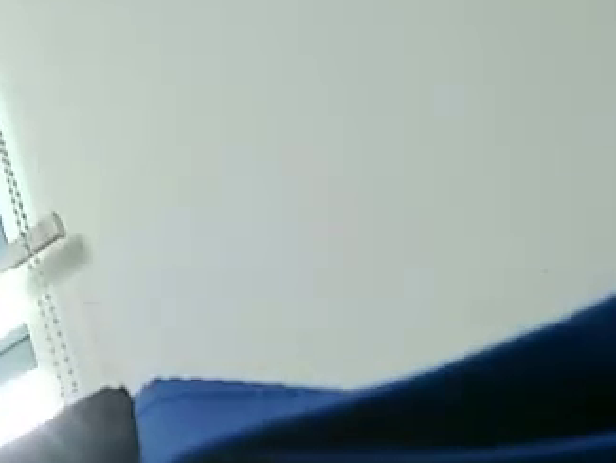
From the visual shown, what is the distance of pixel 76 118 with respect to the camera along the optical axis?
0.916 m

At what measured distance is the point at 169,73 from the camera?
877 millimetres

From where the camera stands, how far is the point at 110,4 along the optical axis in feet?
3.063

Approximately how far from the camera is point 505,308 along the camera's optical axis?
26.93 inches

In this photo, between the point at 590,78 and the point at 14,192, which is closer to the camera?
the point at 590,78

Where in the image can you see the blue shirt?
(495, 441)

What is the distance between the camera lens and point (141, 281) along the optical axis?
83.0 cm

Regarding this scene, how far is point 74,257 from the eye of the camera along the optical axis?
2.860ft

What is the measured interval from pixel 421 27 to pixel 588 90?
0.498 feet

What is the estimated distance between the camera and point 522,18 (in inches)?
29.05

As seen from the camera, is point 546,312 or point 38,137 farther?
point 38,137

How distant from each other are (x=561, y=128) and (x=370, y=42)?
7.34 inches

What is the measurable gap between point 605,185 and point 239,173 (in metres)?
0.313

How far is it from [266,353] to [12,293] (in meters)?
0.340

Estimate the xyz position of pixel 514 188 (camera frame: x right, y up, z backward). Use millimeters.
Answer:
(160, 33, -705)

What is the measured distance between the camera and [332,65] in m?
0.800

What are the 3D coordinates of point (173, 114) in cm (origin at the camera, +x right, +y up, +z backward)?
(-13.5, 11.8, -86.2)
